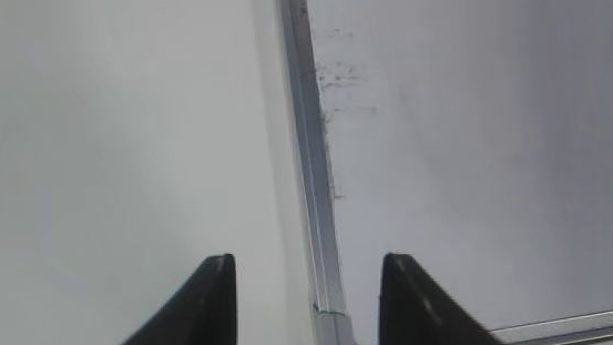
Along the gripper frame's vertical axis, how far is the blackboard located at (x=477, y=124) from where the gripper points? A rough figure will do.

down: 3 cm

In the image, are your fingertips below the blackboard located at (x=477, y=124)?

yes

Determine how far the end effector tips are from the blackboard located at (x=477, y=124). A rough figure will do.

roughly 25 cm

